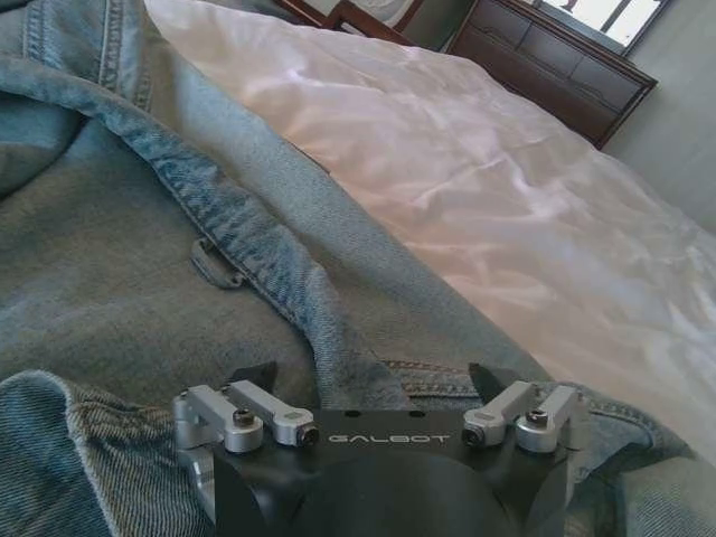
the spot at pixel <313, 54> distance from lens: 65.1 cm
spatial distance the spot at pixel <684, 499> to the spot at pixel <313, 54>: 65.6 cm
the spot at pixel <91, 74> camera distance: 27.5 cm
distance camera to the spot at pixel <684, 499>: 21.3 cm
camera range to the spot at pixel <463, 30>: 275.3 cm
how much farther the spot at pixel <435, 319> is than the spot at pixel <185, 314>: 5.2 cm
